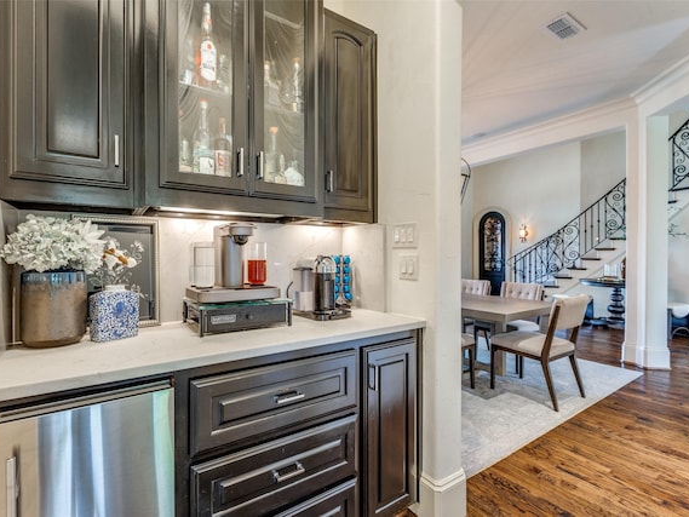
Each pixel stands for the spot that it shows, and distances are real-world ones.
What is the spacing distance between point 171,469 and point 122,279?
34.1 inches

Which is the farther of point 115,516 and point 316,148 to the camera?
point 316,148

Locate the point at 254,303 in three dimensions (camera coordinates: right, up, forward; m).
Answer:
(-0.40, -0.20, 1.58)

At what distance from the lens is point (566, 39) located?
3101 millimetres

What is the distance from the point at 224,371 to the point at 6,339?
81cm

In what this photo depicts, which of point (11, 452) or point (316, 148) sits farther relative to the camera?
point (316, 148)

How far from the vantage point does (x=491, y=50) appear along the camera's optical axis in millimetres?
3250

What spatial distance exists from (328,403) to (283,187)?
0.99 metres

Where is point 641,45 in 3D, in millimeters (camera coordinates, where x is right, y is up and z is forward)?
(2624, 1889, 3224)

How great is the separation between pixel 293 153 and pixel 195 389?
1.14 m

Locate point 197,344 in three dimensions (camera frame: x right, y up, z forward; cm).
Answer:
(-55, -32, 131)

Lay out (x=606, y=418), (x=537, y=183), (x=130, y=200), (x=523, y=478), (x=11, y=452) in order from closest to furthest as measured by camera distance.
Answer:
(x=11, y=452)
(x=130, y=200)
(x=523, y=478)
(x=606, y=418)
(x=537, y=183)

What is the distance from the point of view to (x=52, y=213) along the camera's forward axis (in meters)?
1.43

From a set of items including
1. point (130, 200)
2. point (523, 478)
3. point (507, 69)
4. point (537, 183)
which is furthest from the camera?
point (537, 183)

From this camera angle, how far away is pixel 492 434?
2.58m

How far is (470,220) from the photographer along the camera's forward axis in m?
10.2

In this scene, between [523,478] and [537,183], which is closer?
[523,478]

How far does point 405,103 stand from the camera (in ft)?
6.24

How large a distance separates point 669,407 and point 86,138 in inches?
173

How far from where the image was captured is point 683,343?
518 cm

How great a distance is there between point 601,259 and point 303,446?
25.8ft

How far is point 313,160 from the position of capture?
177 cm

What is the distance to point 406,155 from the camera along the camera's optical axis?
1.90 meters
